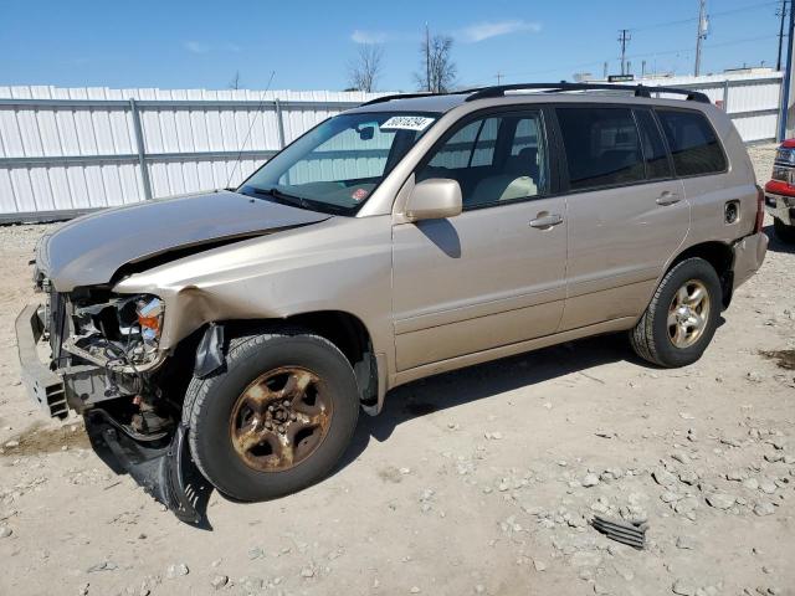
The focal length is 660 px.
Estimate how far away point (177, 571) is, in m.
2.832
